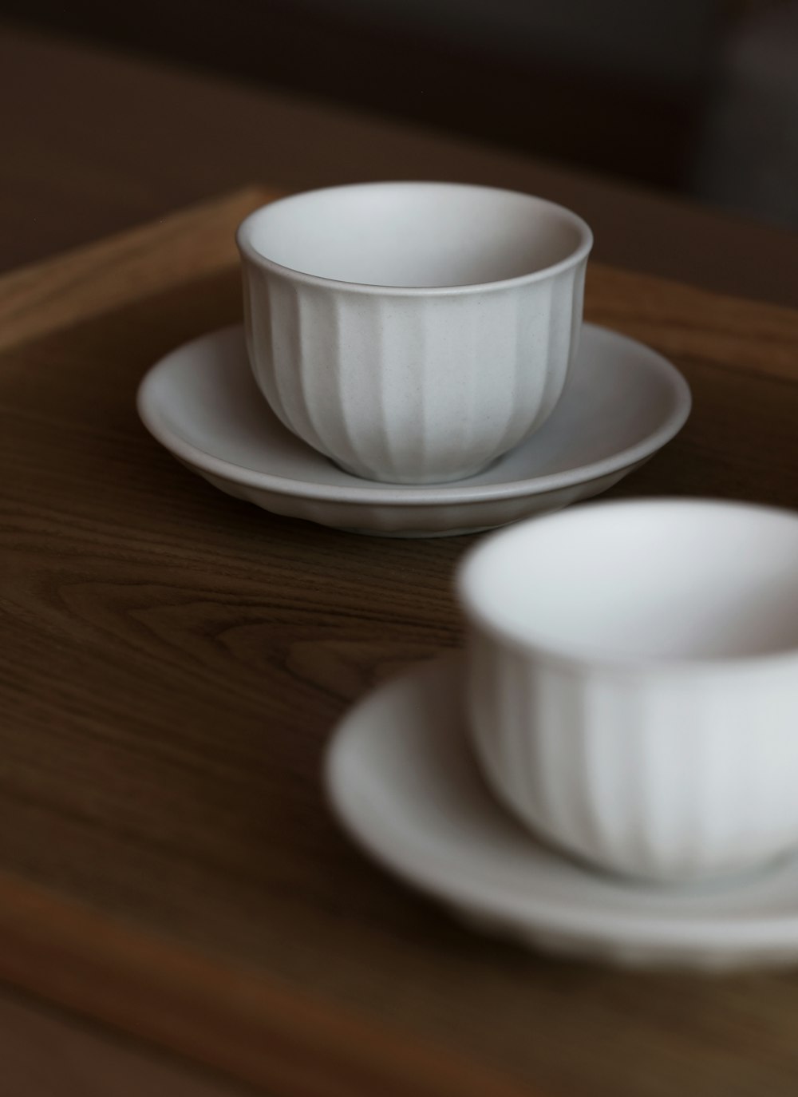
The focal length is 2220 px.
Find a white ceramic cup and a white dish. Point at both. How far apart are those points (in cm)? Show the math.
White ceramic cup: at (412, 320), depth ≈ 55.5 cm
White dish: at (327, 495), depth ≈ 56.3 cm
Gap in the image plane ≈ 4.8 cm
Depth gap = 56.3 − 55.5 = 0.8 cm
Distance = √(gap in the image plane² + depth gap²) = √(4.8² + 0.8²) = 4.9 cm
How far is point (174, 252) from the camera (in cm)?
79.5
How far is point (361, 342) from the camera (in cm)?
55.9
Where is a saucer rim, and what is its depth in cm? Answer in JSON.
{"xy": [408, 490], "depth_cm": 56.7}
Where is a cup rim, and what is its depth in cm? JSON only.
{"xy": [413, 291], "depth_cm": 54.9}
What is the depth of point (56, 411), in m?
0.683
